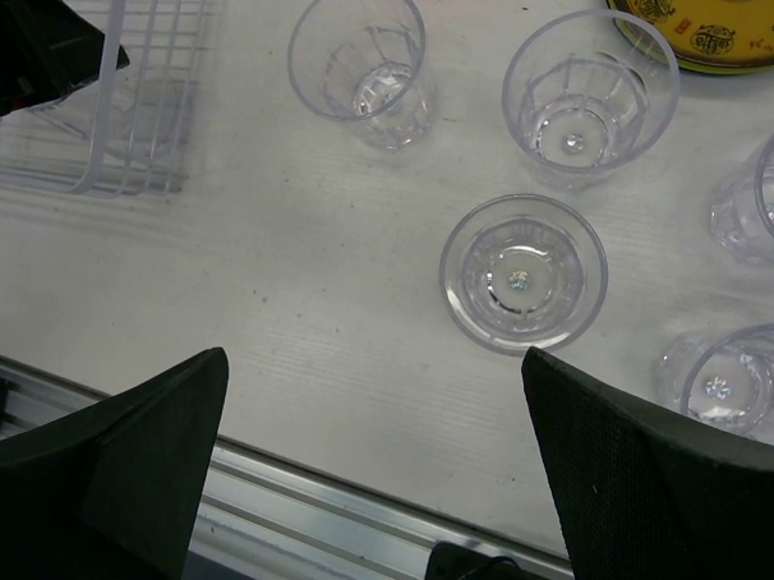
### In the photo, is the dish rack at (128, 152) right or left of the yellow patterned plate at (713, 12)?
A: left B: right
A: left

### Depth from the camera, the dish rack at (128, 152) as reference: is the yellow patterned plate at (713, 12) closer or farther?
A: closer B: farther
A: closer

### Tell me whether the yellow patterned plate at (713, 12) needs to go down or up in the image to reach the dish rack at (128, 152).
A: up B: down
B: down

